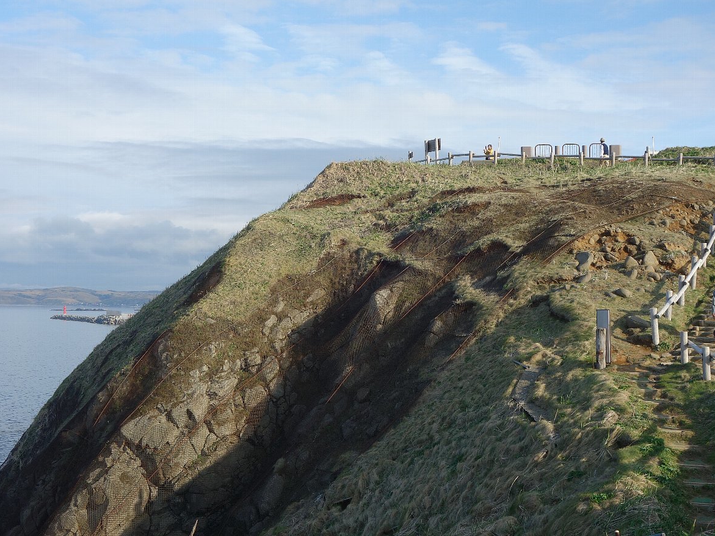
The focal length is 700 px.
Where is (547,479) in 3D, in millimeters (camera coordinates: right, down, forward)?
(3201, 3565, 11762)

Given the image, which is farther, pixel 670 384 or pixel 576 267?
pixel 576 267

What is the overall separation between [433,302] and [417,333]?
5.42 ft

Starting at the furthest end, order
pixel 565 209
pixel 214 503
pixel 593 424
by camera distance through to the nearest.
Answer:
pixel 565 209 > pixel 214 503 > pixel 593 424

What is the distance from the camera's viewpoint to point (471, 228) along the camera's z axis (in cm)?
2834

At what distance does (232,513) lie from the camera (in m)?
20.6

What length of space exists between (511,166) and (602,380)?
29.5 m

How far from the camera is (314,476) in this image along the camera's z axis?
1944 cm

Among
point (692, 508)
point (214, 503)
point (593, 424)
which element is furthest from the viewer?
point (214, 503)

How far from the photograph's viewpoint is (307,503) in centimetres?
1829

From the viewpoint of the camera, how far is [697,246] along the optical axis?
2412cm

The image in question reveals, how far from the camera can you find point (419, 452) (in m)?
16.6

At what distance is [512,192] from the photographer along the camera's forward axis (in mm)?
32240

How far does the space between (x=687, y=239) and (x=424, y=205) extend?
1271cm

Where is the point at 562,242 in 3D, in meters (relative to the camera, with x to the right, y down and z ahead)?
(7.18, -0.89, 24.26)

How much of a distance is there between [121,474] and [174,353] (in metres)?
4.69

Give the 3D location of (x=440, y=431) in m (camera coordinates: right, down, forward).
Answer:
(2.00, 3.94, 16.80)

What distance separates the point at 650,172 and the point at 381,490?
77.8 ft

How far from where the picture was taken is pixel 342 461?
62.7 ft

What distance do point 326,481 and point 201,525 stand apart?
16.7 feet

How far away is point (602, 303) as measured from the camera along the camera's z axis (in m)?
19.9

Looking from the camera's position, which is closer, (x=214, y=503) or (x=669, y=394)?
(x=669, y=394)

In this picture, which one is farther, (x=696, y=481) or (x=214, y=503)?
(x=214, y=503)
